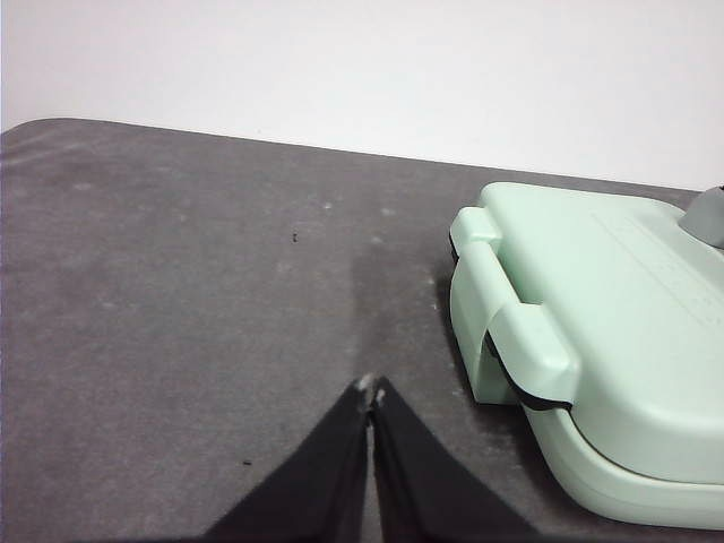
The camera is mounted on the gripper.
Query: Estimate depth: the point at column 98, row 239.
Result: about 0.415 m
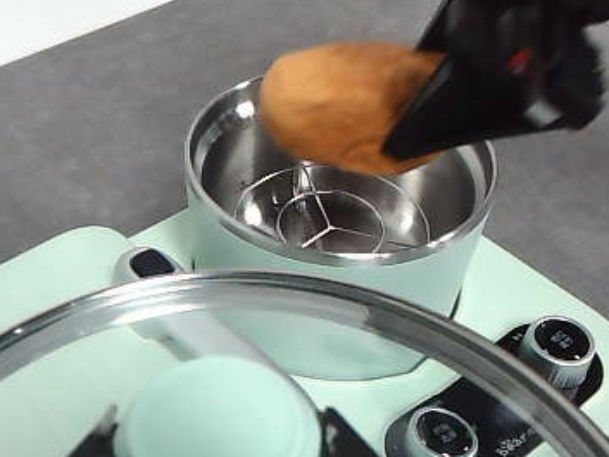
Query: Estimate depth: the point at column 190, row 116.
Result: about 0.656 m
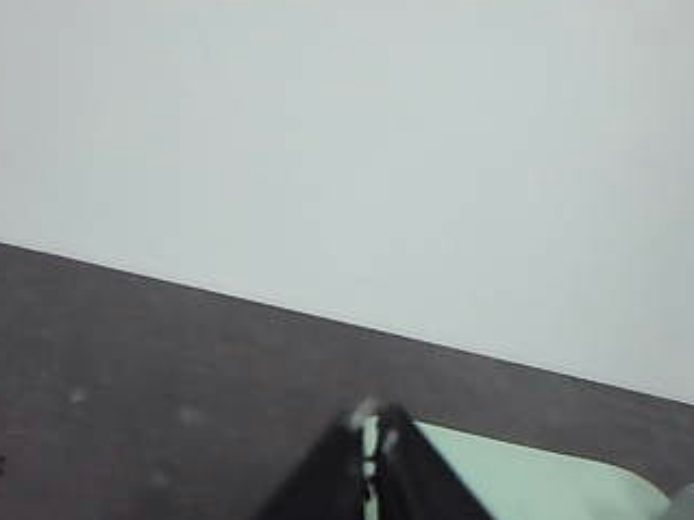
Query: Estimate depth: the point at column 425, row 486.
Result: about 0.099 m
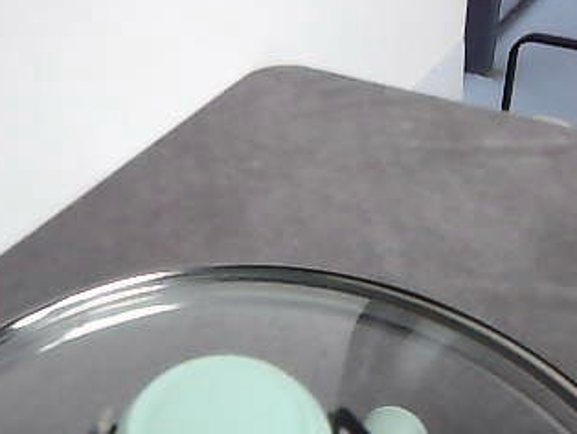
Query: Estimate depth: the point at column 214, row 374.
Result: about 0.119 m
